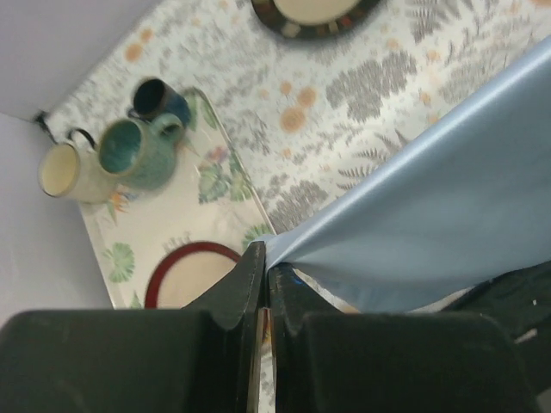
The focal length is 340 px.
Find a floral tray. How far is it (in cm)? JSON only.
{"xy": [209, 202], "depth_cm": 53.8}
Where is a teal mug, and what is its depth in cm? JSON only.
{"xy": [150, 168], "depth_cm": 50.8}
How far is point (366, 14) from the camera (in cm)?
47.8
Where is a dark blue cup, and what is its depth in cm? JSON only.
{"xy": [153, 99], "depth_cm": 52.2}
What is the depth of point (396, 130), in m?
0.47
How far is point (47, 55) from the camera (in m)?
0.62
